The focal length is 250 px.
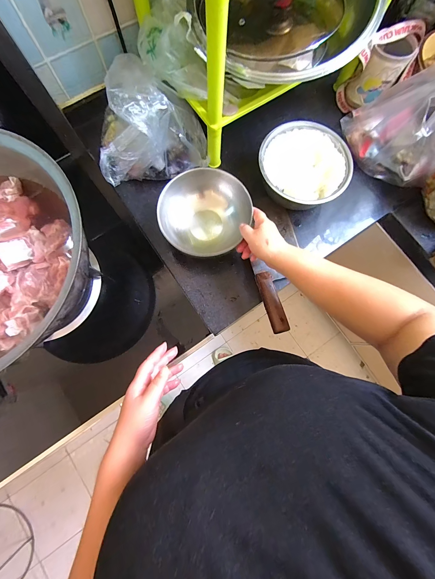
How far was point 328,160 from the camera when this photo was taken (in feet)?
1.657

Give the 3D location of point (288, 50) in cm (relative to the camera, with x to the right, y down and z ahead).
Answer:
(12.7, -42.9, 44.0)

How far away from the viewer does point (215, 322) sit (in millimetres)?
497

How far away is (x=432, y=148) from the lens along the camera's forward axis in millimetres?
453

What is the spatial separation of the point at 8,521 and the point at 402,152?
6.531 ft

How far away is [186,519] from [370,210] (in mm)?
779

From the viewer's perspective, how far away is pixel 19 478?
1.143 m

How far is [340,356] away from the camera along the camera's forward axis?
4.123 ft

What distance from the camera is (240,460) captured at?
19.9 cm

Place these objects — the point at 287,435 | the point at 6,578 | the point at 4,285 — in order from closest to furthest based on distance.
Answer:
the point at 287,435 < the point at 4,285 < the point at 6,578

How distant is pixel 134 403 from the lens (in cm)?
32.1

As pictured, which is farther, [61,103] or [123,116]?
[61,103]

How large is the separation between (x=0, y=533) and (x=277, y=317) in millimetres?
1645

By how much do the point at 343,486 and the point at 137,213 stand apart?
1.782 feet

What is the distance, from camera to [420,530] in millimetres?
136

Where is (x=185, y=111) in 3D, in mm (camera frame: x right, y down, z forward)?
(-63, -346, 477)

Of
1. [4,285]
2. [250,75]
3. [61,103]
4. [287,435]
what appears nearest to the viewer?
[287,435]

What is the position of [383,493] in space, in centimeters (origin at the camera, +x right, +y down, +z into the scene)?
(10.3, 12.7, 15.3)

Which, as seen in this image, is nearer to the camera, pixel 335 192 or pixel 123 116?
pixel 123 116

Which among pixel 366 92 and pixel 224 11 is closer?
pixel 224 11

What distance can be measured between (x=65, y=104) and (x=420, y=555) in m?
0.823

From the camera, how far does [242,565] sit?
14.9 centimetres

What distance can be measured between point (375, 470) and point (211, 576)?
4.82 inches
